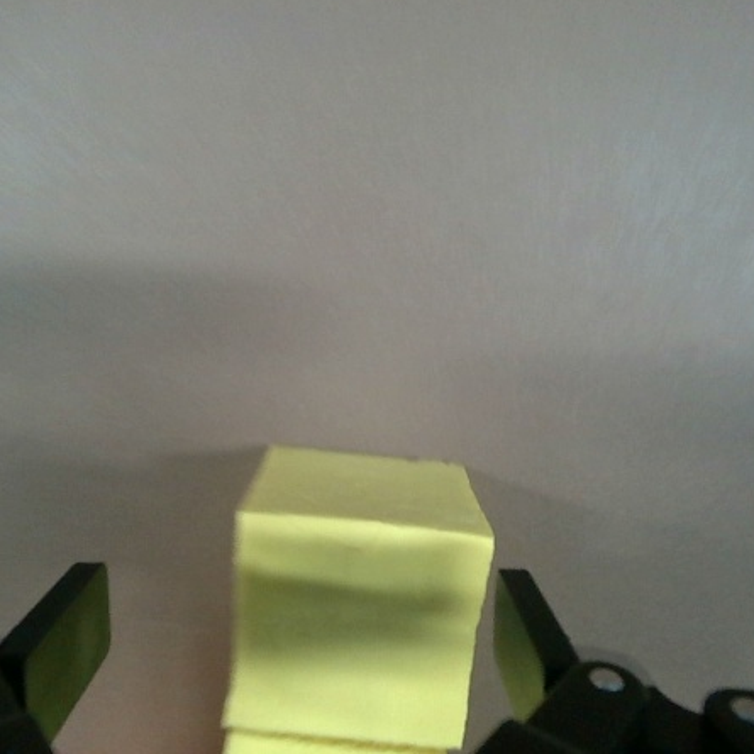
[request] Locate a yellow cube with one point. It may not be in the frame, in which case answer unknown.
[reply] [360, 595]
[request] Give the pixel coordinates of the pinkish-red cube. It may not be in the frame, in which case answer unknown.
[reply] unknown
